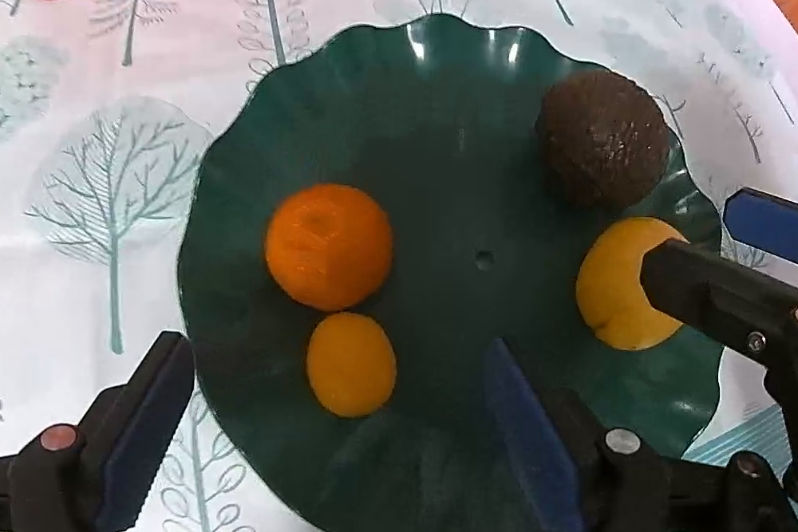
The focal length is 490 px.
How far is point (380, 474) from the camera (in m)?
0.16
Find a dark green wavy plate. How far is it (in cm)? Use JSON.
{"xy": [442, 89], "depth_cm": 22.5}
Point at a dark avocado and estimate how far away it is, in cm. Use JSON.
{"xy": [603, 139], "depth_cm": 17.0}
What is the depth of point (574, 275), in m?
0.19
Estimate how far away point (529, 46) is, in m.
0.23
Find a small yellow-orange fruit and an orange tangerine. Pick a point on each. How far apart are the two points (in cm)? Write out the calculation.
Small yellow-orange fruit: pixel (350, 364), depth ≈ 15.5 cm
Orange tangerine: pixel (328, 246), depth ≈ 16.4 cm
Difference across the image ≈ 3.9 cm
Depth difference = 16.4 − 15.5 = 0.9 cm
Total distance = √(difference across the image² + depth difference²) = √(3.9² + 0.9²) = 4.0 cm
